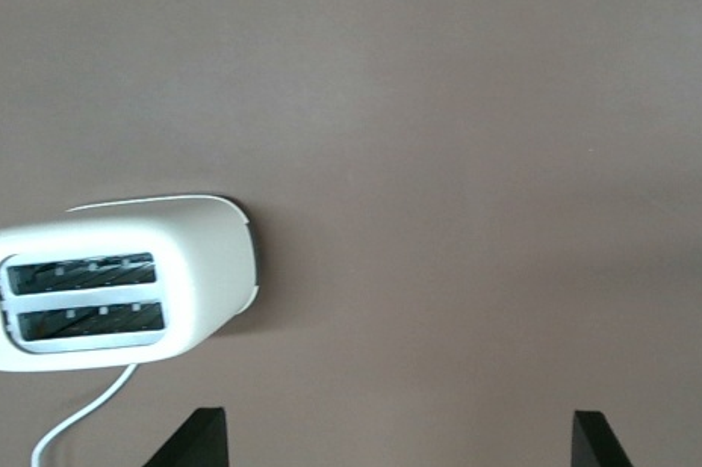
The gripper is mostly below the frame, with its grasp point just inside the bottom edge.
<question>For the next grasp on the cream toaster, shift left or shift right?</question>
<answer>left</answer>
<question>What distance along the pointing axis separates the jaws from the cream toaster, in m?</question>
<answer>0.342 metres</answer>
